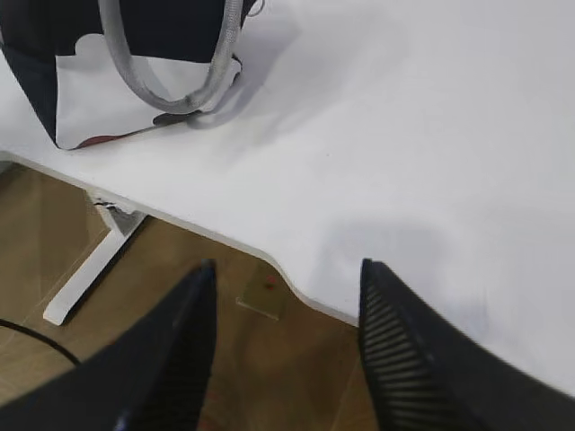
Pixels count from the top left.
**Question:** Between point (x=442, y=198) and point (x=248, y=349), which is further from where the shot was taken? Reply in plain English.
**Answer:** That's point (x=248, y=349).

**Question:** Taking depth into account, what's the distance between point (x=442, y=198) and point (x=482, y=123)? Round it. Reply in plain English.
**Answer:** Around 12 centimetres.

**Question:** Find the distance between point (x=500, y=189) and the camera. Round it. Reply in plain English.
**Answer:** Approximately 42 centimetres.

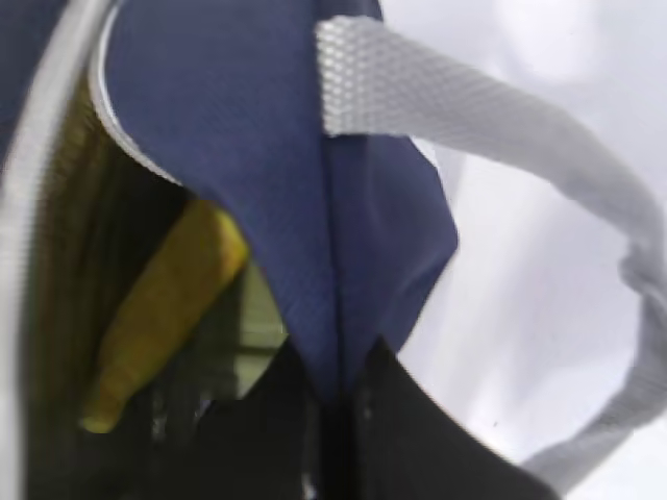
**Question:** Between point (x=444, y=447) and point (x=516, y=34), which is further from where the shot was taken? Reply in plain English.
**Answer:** That's point (x=516, y=34).

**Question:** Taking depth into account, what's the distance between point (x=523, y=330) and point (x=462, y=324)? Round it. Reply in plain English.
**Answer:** Around 4 centimetres.

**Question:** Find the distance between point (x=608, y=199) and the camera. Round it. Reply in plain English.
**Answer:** Approximately 30 centimetres.

